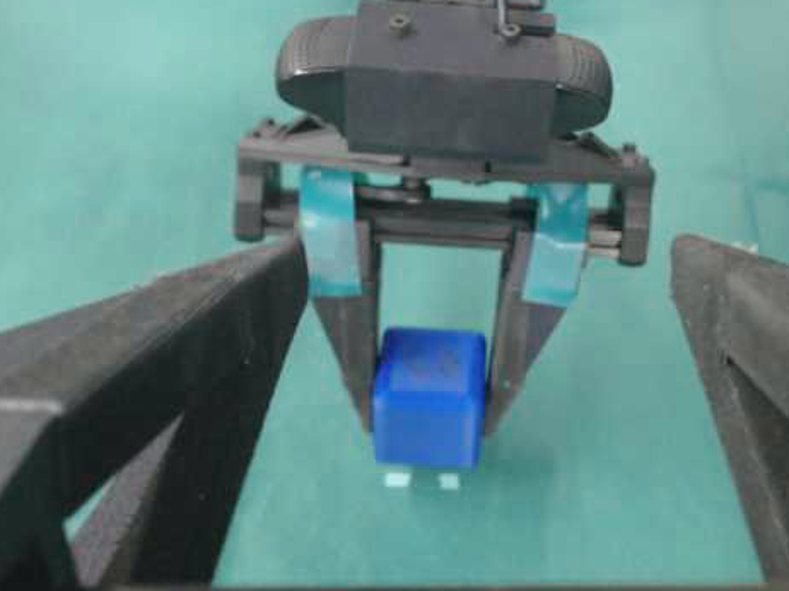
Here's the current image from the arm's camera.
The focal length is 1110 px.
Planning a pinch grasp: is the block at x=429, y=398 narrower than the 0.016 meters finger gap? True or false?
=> false
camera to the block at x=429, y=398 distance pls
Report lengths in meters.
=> 0.355 meters
